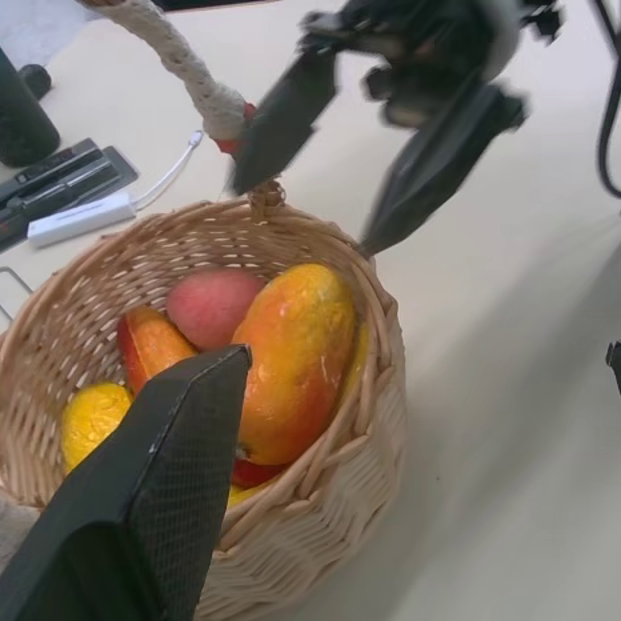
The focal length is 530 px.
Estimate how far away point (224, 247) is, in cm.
31.4
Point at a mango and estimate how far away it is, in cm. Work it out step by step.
Location: (297, 327)
Endpoints: (255, 462), (319, 264)
Size in pixels = sqrt((319 - 255)^2 + (462 - 264)^2) = 208 px
True size ≈ 10.0 cm
Distance = focal length * true size / size in pixels = 530 * 10.0 / 208 = 25.5 cm
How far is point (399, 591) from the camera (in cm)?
24.0
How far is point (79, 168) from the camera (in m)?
0.533
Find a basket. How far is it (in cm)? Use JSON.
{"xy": [11, 423], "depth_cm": 22.8}
